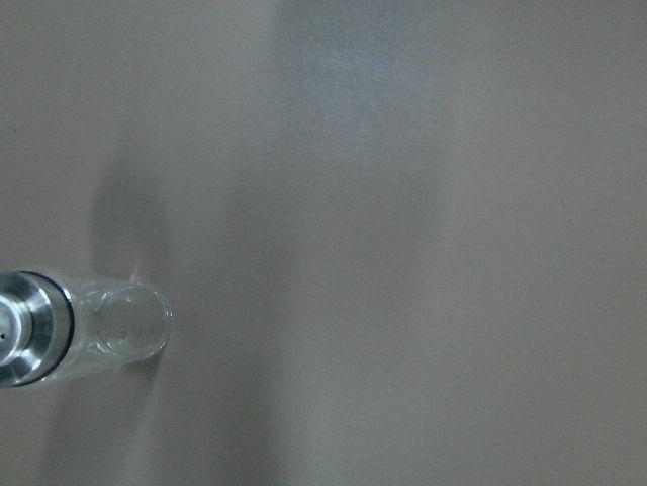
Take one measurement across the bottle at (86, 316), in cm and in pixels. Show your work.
Real span ~ 5.2 cm
Opposite edges: (86, 275), (86, 374)
Span in pixels = 374 - 275 = 99 px
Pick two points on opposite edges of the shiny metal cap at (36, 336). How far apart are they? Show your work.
Real span ~ 4.8 cm
Opposite edges: (36, 274), (36, 380)
Span in pixels = 380 - 274 = 106 px
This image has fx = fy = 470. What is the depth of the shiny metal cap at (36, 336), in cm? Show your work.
Depth = focal length * real span / span in pixels = 470 * 4.8 / 106 = 21.3 cm
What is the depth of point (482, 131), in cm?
39.7
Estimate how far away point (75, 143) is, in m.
0.38
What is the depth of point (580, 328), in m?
0.38
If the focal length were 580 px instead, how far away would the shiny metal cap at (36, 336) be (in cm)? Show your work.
Depth = focal length * real span / span in pixels = 580 * 4.8 / 106 = 26.3 cm
